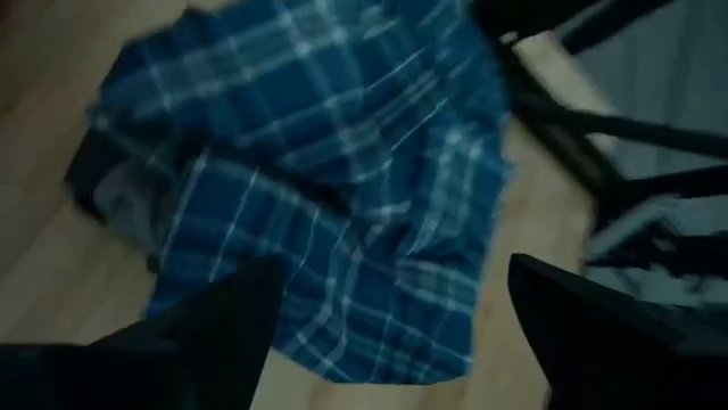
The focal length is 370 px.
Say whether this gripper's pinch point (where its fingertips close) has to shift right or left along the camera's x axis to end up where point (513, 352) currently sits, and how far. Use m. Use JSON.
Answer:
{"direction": "right", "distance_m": 0.186}

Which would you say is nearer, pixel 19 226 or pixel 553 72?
pixel 19 226

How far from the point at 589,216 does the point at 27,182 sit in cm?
71.9

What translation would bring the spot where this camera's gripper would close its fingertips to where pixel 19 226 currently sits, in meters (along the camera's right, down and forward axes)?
(-0.261, -0.006, 0.154)

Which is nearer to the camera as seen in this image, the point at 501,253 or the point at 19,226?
the point at 19,226

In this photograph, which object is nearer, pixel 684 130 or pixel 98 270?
pixel 98 270

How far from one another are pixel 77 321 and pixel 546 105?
0.593 meters

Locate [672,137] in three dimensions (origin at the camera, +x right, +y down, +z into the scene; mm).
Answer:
(405, -94, 482)

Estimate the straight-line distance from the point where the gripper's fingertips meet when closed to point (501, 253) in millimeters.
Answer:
431

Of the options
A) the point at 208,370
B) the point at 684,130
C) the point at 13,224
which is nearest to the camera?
the point at 208,370

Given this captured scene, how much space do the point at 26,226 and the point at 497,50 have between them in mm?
551

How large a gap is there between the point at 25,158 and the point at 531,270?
347 millimetres

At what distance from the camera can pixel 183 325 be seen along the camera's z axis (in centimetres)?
6.4

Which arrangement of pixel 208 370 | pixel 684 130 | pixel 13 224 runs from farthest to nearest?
pixel 684 130 > pixel 13 224 > pixel 208 370

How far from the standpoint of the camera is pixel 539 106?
20.96 inches

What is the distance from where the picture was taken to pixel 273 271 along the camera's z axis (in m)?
0.098

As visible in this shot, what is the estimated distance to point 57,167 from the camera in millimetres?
278

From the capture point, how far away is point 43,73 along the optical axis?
0.282 meters

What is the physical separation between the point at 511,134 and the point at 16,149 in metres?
0.551

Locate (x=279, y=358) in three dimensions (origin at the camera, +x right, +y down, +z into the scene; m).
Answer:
(-0.082, 0.139, 0.341)

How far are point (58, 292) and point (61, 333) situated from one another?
0.098 feet

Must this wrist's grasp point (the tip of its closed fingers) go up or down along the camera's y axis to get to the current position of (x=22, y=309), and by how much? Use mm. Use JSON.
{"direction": "down", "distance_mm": 52}

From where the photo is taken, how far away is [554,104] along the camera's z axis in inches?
21.07

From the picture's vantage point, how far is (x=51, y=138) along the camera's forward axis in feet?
0.915

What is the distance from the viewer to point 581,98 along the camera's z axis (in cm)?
63.1

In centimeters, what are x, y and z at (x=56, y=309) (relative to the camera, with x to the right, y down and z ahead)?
(-22.8, 7.4, 26.7)

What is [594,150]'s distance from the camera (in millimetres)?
611
